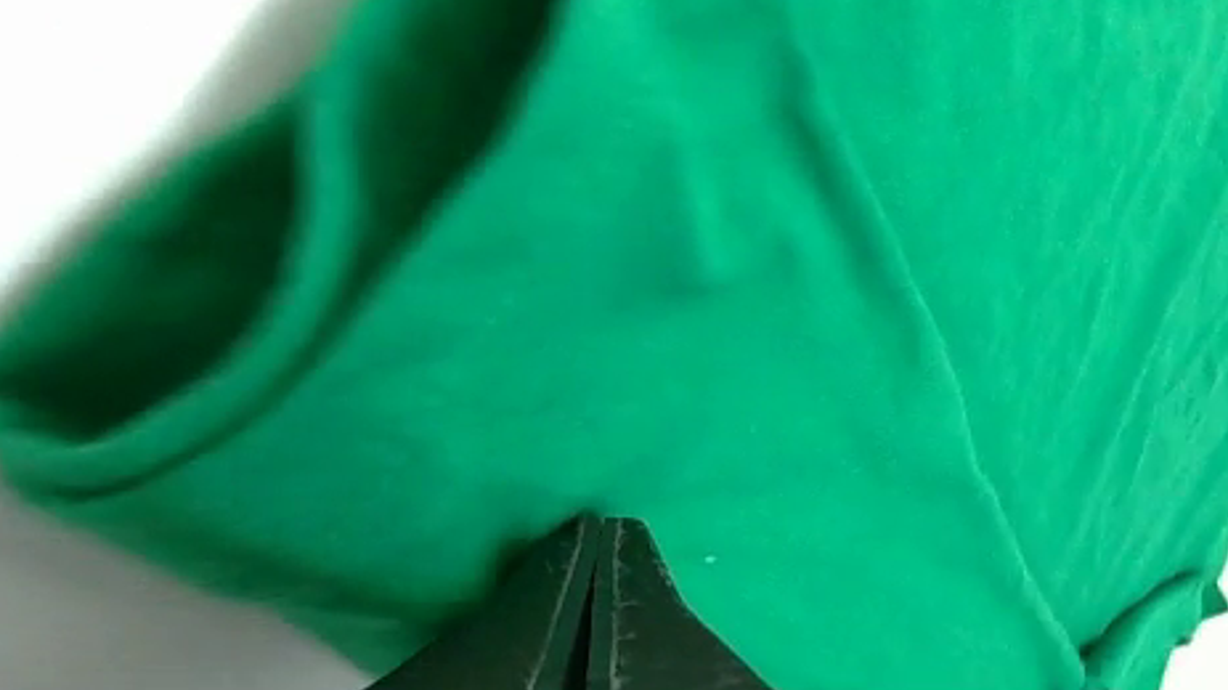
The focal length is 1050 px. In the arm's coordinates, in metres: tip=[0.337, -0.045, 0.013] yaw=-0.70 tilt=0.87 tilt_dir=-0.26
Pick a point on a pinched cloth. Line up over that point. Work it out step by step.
Pinched cloth: pixel (685, 309)
Where the gripper would land: (584, 530)
Offset right in the image ≈ 0.021 m
Offset up in the image ≈ 0.027 m
Image right, in the arm's axes = (cos(yaw), sin(yaw)) = (cos(-0.70), sin(-0.70)) = (0.765, -0.644)
Image up, in the arm's axes = (-sin(yaw), cos(yaw)) = (0.644, 0.765)
Move = offset right × image right + offset up × image up = 0.021 × (0.765, -0.644) + 0.027 × (0.644, 0.765) = (0.033, 0.007) m
New position = tip + move = (0.337, -0.045) + (0.033, 0.007) = (0.370, -0.038) m
Distance to move = √(0.033² + 0.007²) = 0.034 m
Lined up already (within 0.02 m)? 0.034 ≥ 0.02, so no
